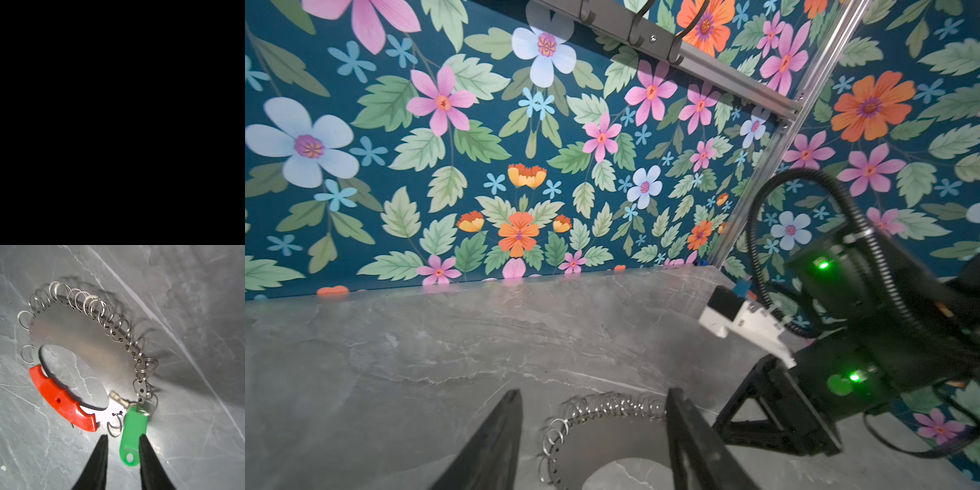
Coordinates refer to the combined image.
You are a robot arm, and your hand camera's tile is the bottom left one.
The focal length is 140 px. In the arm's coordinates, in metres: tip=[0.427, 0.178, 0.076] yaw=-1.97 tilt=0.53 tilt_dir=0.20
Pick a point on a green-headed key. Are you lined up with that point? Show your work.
Green-headed key: at (133, 431)
Where the gripper would land: (134, 415)
Gap right in the picture ~ 0.001 m
Gap up in the picture ~ -0.012 m
Picture right, in the arm's axes = (cos(yaw), sin(yaw)) = (cos(-1.97), sin(-1.97)) = (-0.389, -0.921)
Picture up, in the arm's axes = (-sin(yaw), cos(yaw)) = (0.921, -0.389)
Move = gap right * picture right + gap up * picture up = 0.001 * (-0.389, -0.921) + (-0.012) * (0.921, -0.389) = (-0.011, 0.004) m
New position = tip + move = (0.427, 0.178) + (-0.011, 0.004) = (0.416, 0.182) m
Length of the move = sqrt((-0.011)**2 + 0.004**2) = 0.012 m
Lined up (within 0.02 m)? 0.012 < 0.02, so yes
